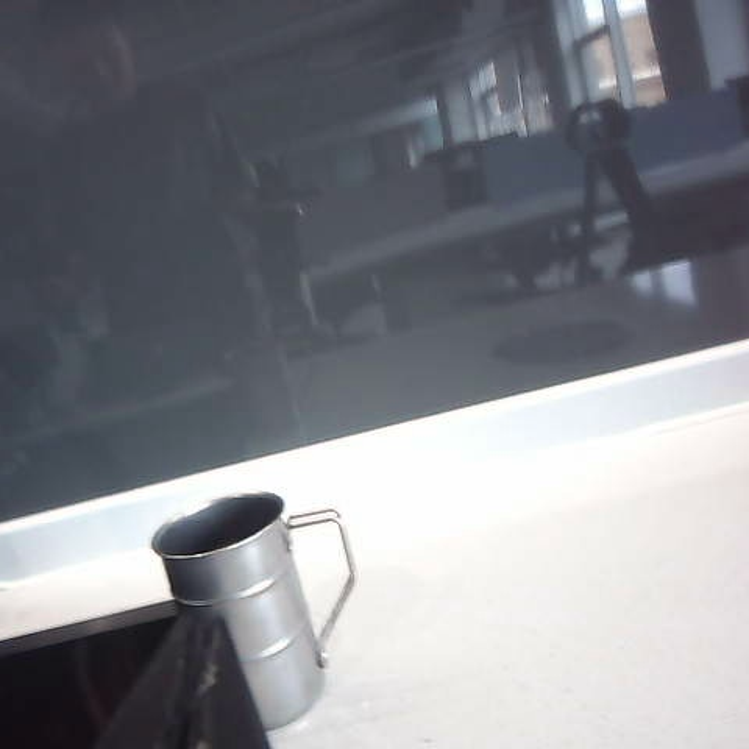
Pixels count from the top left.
(1) Given the gripper's current pointing direction, how far ahead of the fingertips is the mug at (225, 553)?
1. 0.34 metres 2. 0.11 metres 3. 0.19 metres 4. 0.60 metres
Solution: 3.
